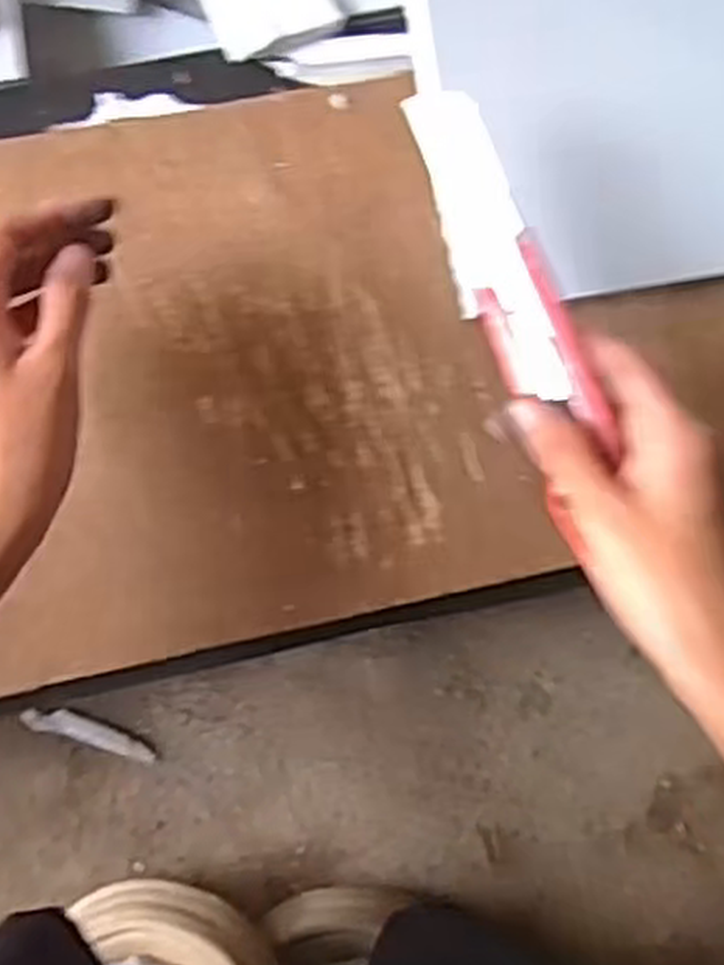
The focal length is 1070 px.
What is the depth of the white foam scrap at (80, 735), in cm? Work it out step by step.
Edges: (20, 713), (157, 754)
True span ~ 6.8 cm
Apparent span = sqrt((157 - 20)**2 + (754 - 713)**2) = 143 px
Depth = focal length * true span / apparent span = 1070 * 6.8 / 143 = 50.9 cm
